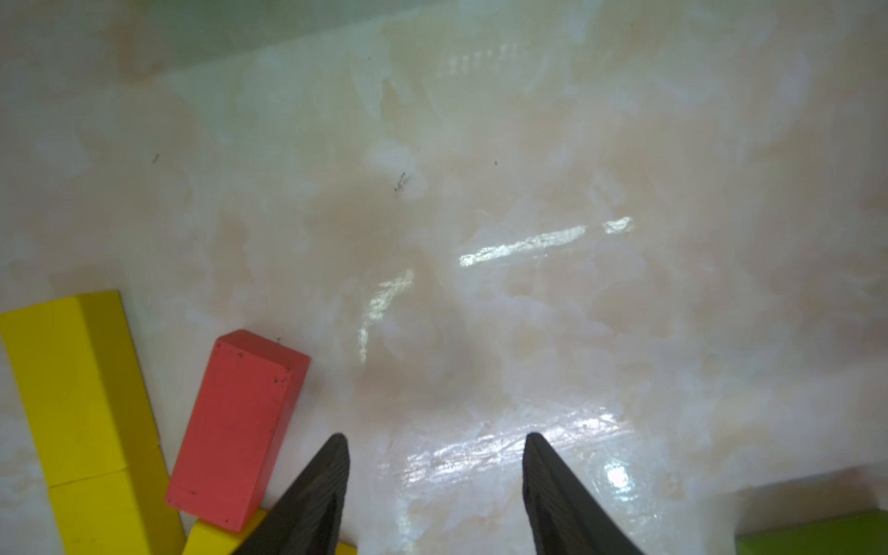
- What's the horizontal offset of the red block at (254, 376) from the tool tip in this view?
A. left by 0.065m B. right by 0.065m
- A
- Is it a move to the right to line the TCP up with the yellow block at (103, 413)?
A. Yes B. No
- B
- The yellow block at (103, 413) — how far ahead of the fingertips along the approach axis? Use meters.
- 0.016m.
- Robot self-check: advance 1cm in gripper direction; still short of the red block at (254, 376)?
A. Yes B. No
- A
